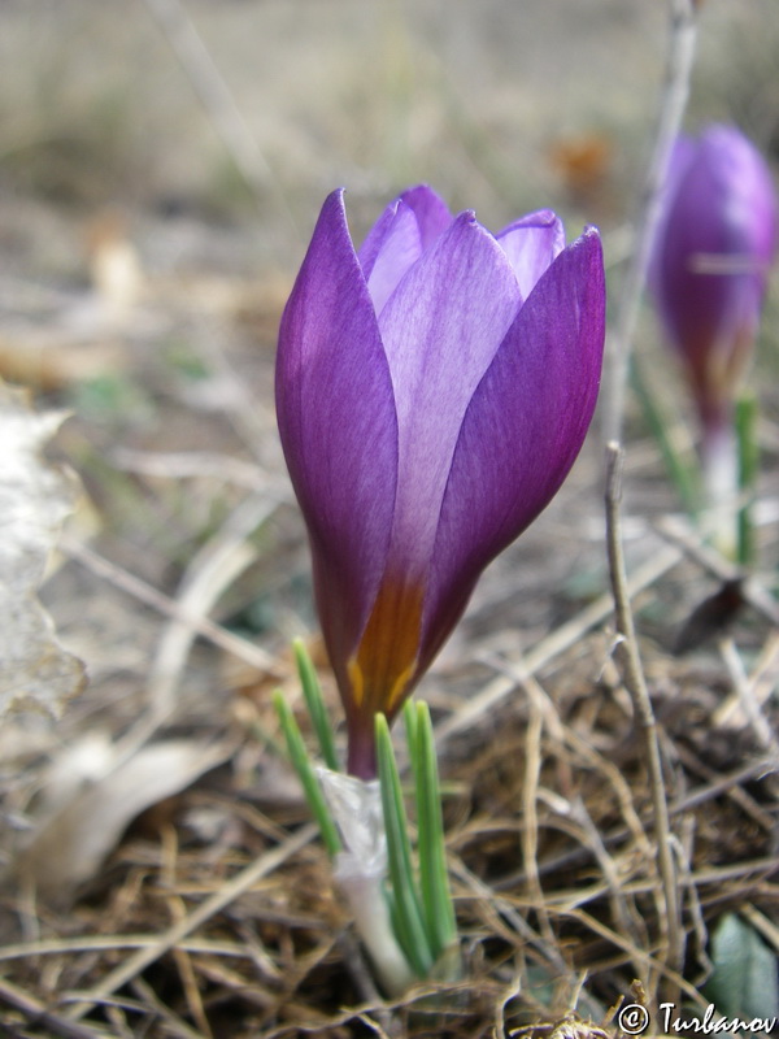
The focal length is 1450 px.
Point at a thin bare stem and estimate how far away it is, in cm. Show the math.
Location: (642, 713)
Edges: (610, 444), (677, 994)
Size in pixels = √((677 - 610)² + (994 - 444)²) = 554 px
True size ≈ 4.1 cm
Depth = focal length · true size / size in pixels = 1450 · 4.1 / 554 = 10.7 cm
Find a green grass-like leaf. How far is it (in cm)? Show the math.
Location: (401, 860)
Edges: (378, 714), (420, 977)
Size in pixels = √((420 - 378)² + (977 - 714)²) = 266 px
True size ≈ 1.9 cm
Depth = focal length · true size / size in pixels = 1450 · 1.9 / 266 = 10.4 cm
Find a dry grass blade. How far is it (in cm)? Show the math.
Location: (191, 921)
Edges: (69, 1017), (316, 827)
Size in pixels = √((316 - 69)² + (1017 - 827)²) = 312 px
True size ≈ 2.8 cm
Depth = focal length · true size / size in pixels = 1450 · 2.8 / 312 = 13.0 cm
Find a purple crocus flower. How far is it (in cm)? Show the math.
Location: (427, 420)
Edges: (349, 768), (474, 217)
Size in pixels = √((474 - 349)² + (768 - 217)²) = 565 px
True size ≈ 3.7 cm
Depth = focal length · true size / size in pixels = 1450 · 3.7 / 565 = 9.5 cm
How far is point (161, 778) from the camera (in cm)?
14.6
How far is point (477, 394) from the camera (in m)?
0.093
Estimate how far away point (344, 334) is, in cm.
9.3
